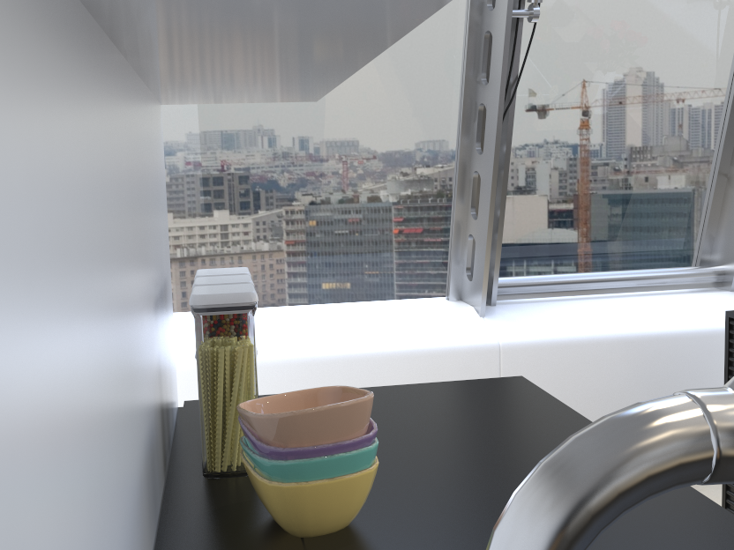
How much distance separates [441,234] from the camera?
363 centimetres

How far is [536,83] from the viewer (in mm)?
3429

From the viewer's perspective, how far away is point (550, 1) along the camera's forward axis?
3.30 m

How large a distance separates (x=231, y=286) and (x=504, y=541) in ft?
3.65

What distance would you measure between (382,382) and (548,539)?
2.97 m

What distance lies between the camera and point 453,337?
10.9 ft

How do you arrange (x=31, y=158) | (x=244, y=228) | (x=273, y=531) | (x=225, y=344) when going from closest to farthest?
(x=31, y=158) < (x=273, y=531) < (x=225, y=344) < (x=244, y=228)

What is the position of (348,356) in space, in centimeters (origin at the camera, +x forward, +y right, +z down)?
(319, -7, 33)

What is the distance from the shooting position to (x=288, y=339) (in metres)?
3.26

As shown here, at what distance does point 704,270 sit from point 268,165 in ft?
7.03

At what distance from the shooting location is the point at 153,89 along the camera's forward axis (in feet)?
4.52

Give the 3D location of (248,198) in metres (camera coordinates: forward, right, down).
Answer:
(3.39, -0.52, -0.33)

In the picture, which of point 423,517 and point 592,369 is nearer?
point 423,517

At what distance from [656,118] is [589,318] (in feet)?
3.18

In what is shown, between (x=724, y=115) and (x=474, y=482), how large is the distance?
3001 mm

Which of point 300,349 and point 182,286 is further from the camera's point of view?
point 182,286

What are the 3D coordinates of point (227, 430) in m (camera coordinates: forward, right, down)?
(1.30, -0.23, 0.26)

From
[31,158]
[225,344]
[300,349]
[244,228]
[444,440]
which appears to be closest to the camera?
[31,158]

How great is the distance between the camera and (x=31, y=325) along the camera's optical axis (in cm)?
45

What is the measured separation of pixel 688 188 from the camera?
149 inches

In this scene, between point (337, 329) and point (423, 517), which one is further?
point (337, 329)

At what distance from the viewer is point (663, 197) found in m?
3.78

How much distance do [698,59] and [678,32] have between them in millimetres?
165
